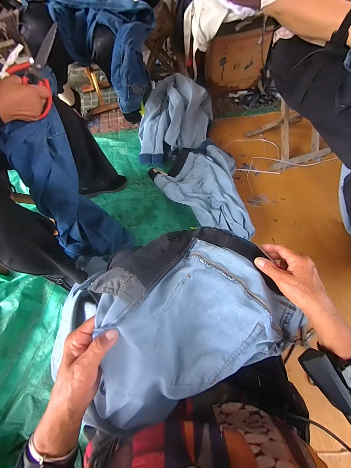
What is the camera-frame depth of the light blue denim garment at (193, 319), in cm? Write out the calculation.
Opposite edges: (52, 377), (268, 257)
Real size across the line of sight ≈ 38.3 cm
Apparent size = √((268 - 52)² + (377 - 257)²) = 247 px
Focal length ≈ 210 px
Distance = focal length × real size / apparent size = 210 × 38.3 / 247 = 32.6 cm
